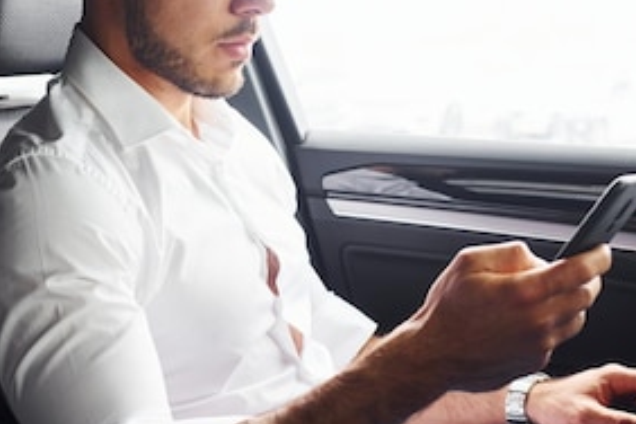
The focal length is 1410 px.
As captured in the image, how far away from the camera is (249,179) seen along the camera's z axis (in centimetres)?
186

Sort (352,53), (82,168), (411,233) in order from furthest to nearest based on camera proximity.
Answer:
(352,53)
(411,233)
(82,168)

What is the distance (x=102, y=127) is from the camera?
1.58m

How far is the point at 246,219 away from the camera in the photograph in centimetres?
166

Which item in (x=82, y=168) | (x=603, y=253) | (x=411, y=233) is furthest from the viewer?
(x=411, y=233)

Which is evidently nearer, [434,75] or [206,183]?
[206,183]

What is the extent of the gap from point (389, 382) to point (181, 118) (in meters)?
0.56

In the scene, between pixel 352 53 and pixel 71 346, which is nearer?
pixel 71 346

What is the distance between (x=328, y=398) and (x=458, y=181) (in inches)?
40.1

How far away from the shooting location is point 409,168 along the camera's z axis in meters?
2.31

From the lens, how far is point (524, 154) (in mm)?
2224

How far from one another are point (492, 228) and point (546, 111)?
416 millimetres

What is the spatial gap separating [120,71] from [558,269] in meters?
0.64

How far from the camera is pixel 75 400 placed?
130cm

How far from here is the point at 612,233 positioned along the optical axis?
125 centimetres

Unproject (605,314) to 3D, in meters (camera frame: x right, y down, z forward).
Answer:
(0.41, 0.15, 2.09)

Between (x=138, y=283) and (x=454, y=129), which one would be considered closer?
(x=138, y=283)

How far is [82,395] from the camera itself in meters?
1.30

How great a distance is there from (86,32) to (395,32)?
3.79 ft

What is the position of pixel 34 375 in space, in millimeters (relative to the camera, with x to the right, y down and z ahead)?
(-270, 156, 1327)

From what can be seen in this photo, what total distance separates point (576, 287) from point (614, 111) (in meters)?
1.40

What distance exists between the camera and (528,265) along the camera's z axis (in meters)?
1.23

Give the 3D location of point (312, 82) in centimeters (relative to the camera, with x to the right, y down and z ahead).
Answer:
(-1, -23, 257)
